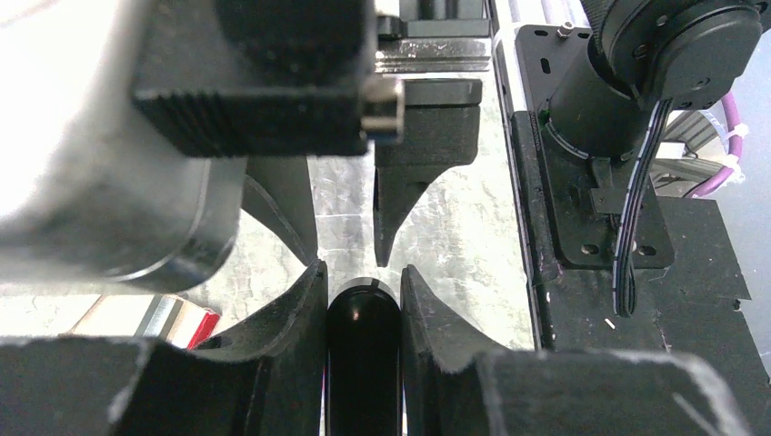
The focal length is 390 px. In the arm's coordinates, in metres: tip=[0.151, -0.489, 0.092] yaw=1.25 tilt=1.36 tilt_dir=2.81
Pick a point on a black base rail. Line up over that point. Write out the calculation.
Black base rail: pixel (637, 299)
Spot straight below the gripper: (368, 315)
Offset right in the image ≈ 0.155 m
Offset up in the image ≈ 0.012 m
Image right, in the arm's axes = (cos(yaw), sin(yaw)) = (cos(1.25), sin(1.25)) = (0.315, 0.949)
Image up, in the arm's axes = (-sin(yaw), cos(yaw)) = (-0.949, 0.315)
Move = offset right × image right + offset up × image up = 0.155 × (0.315, 0.949) + 0.012 × (-0.949, 0.315) = (0.037, 0.151) m
Goal = tip + move = (0.151, -0.489) + (0.037, 0.151) = (0.188, -0.338) m
Length of the move = √(0.037² + 0.151²) = 0.155 m
Already lined up (within 0.02 m)? 0.155 ≥ 0.02, so no
